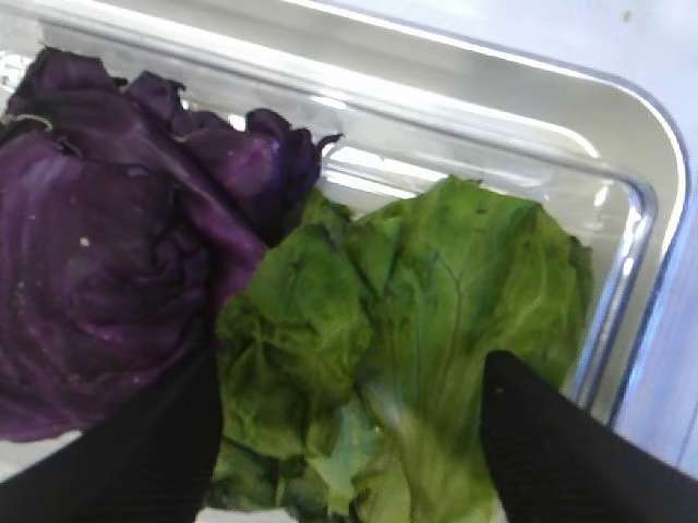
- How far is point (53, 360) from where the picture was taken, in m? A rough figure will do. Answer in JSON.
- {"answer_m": 0.14}
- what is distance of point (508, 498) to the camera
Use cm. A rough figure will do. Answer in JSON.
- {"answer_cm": 10}
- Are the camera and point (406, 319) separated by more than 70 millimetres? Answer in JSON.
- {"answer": true}
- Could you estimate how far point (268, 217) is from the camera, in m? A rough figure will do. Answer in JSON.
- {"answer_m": 0.14}
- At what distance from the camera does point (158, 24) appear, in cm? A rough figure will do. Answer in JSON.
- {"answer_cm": 17}
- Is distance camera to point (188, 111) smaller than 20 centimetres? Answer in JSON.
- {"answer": true}
